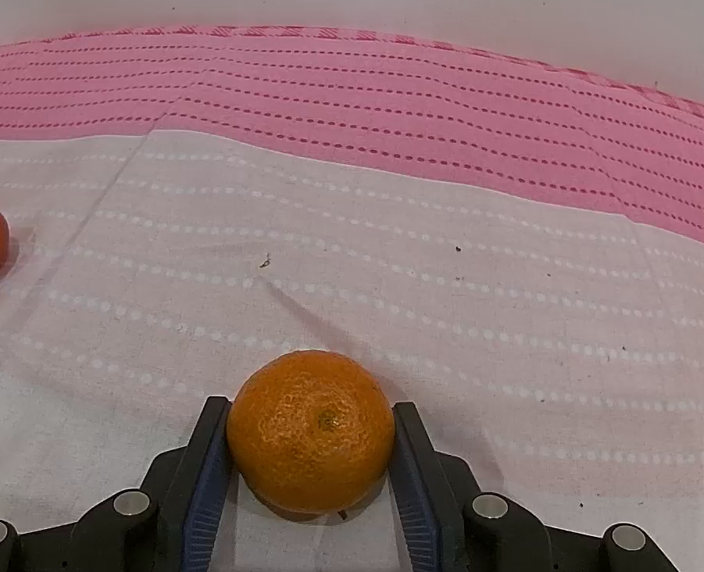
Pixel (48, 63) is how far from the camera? About 268 mm.
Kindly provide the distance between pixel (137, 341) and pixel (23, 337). About 42 mm.
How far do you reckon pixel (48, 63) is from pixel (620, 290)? About 375 mm.
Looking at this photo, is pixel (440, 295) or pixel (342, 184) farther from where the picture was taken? Pixel (342, 184).
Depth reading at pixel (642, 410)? About 140 mm.
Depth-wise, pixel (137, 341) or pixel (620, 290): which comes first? Pixel (137, 341).
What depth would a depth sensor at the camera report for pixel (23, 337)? About 132 mm.
